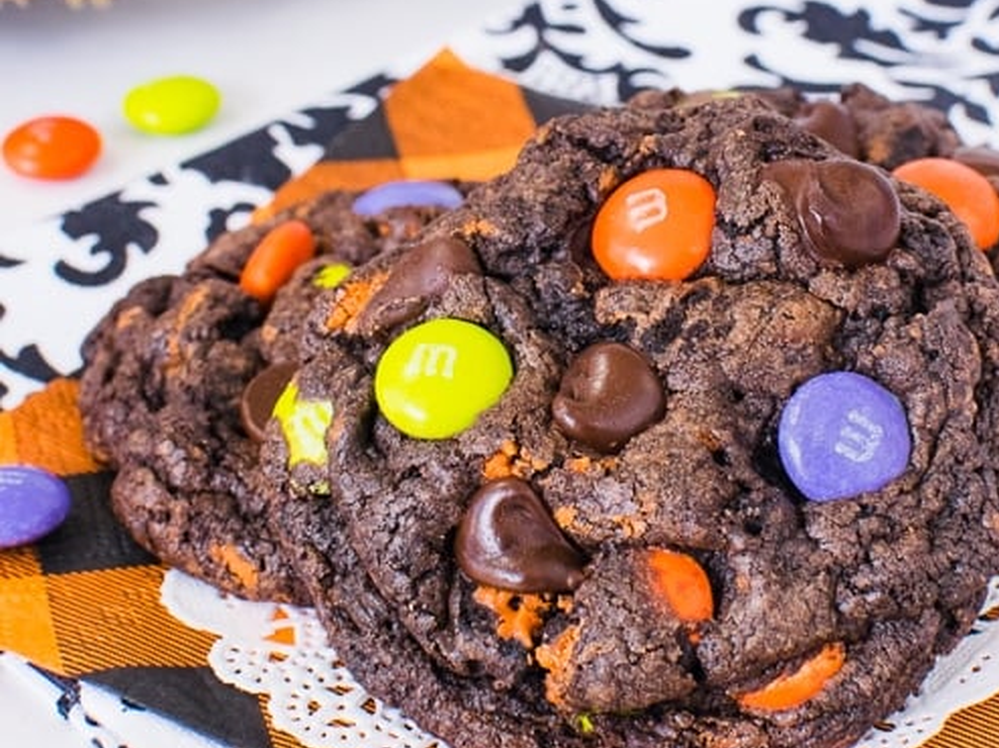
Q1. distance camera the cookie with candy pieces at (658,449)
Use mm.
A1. 324mm

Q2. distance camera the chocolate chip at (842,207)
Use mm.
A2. 333mm

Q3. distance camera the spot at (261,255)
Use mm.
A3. 369mm

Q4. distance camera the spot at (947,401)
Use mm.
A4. 331mm

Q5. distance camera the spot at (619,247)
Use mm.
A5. 338mm

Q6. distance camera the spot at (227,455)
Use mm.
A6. 351mm

